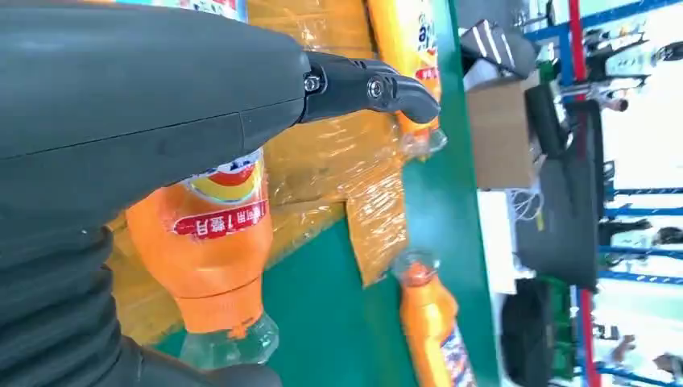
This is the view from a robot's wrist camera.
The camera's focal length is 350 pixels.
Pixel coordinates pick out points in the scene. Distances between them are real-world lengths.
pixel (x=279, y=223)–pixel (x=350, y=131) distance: 144 millimetres.
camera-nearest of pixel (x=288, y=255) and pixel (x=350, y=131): Pixel (x=288, y=255).
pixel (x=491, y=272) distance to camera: 807 millimetres.
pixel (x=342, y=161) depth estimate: 390 millimetres.
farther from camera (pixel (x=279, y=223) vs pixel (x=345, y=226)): Pixel (x=345, y=226).
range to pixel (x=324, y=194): 368 millimetres.
